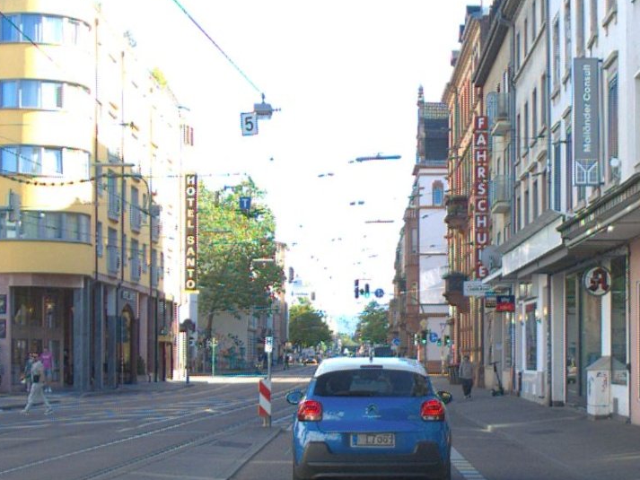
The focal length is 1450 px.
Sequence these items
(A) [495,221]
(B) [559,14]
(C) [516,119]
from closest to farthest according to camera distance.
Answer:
(B) [559,14] < (C) [516,119] < (A) [495,221]

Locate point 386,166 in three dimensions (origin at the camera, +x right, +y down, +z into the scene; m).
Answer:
(2.43, -2.55, 52.77)

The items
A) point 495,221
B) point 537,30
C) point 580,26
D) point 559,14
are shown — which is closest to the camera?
point 580,26

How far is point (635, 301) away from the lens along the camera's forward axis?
28.7m

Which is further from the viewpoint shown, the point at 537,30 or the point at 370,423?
the point at 537,30

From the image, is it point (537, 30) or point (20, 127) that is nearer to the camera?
point (537, 30)

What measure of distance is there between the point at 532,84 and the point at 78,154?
2569cm

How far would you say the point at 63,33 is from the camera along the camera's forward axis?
6511 cm

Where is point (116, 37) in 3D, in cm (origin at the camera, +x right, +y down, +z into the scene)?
(-1035, -984, 7533)

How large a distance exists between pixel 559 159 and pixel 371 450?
87.1 feet

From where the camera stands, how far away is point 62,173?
212 ft

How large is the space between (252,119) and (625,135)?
325 inches

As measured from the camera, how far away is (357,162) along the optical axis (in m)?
42.6

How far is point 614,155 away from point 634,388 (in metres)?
5.36

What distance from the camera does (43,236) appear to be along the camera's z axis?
64159mm

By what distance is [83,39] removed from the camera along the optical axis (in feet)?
217

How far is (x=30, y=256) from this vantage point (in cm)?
6385

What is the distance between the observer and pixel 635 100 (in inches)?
1132

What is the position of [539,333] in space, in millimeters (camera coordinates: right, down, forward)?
(6844, 2765, 44702)

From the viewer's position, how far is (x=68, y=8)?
6517 centimetres

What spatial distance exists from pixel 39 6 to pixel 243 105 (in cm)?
4043

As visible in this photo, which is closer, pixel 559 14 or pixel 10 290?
pixel 559 14

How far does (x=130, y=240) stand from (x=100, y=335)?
8553 millimetres
